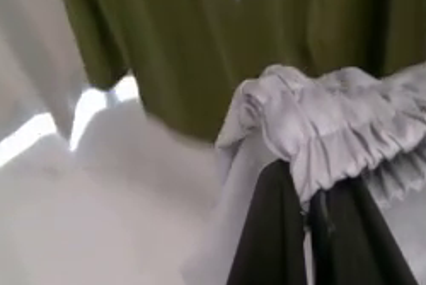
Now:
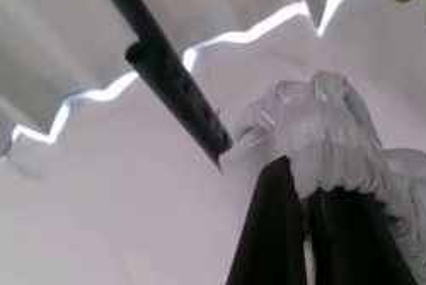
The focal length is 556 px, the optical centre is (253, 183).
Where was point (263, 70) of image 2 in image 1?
[13, 190]
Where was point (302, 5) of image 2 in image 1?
[46, 117]
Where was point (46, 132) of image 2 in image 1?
out of view
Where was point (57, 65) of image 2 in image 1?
out of view
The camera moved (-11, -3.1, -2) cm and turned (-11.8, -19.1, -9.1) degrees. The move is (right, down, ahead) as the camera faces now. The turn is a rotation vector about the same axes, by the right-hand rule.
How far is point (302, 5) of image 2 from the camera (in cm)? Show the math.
Match in image 1: (46, 117)
Lens distortion: small
Without the rotation = (46, 117) rotated by (11.8, 19.1, 9.1) degrees = (257, -14)
Shift in x = 257 - 302 = -45 px
Pixels from centre = 257 - 253 = 4 px
Depth = (focal length × move right - pixels from centre × move ahead) / shift = (556 × (-11) - 4 × (-2)) / (-45) = (-6116 - (-8)) / (-45) = -6108 / (-45) = 135.7 cm
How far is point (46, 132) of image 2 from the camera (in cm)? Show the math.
Match in image 1: out of view, so can't triangulate
Depth by eye ≈ 146.9 cm
